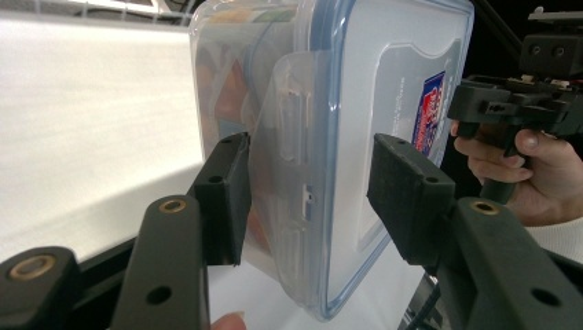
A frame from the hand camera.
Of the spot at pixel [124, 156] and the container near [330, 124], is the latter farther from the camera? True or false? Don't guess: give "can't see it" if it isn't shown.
false
